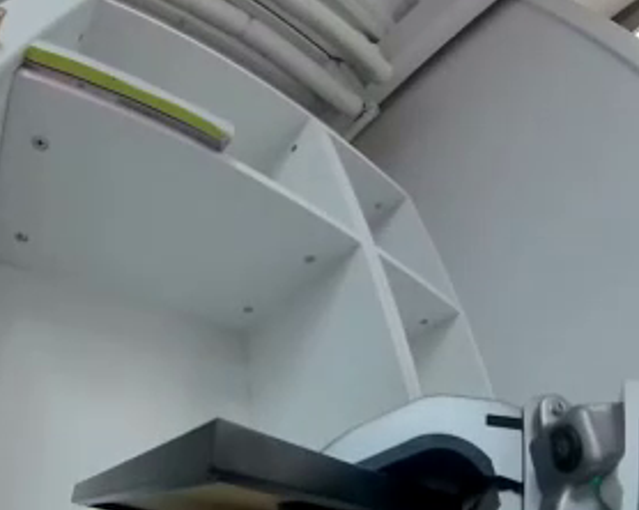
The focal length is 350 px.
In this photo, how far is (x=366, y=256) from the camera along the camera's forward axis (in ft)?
1.385

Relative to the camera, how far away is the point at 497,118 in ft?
3.752

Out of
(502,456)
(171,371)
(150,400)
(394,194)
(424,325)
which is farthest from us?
(394,194)

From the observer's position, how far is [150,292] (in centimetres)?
41.0

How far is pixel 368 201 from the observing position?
31.01 inches

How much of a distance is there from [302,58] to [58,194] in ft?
3.381

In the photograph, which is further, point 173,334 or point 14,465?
point 173,334

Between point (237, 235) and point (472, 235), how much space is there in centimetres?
85.6

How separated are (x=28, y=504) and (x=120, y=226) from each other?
0.971 ft

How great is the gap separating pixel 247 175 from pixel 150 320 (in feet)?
0.756

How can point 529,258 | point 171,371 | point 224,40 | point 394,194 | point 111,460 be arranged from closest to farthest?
1. point 111,460
2. point 171,371
3. point 394,194
4. point 529,258
5. point 224,40

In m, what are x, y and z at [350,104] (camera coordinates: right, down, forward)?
(0.118, -0.529, 1.269)

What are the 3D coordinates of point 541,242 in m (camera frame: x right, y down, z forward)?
(0.579, -0.058, 0.901)

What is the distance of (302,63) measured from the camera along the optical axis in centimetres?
112.2

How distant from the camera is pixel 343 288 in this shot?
424mm

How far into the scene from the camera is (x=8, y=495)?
0.175m

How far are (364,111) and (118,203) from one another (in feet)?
3.895

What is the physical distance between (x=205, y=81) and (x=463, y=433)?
58.3 centimetres

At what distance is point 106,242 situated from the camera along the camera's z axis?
1.104 feet

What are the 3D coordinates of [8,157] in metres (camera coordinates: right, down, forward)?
(-0.258, -0.106, 0.235)

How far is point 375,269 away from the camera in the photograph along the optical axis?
0.417m

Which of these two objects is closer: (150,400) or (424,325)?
(150,400)

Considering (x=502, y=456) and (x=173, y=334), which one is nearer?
(x=502, y=456)
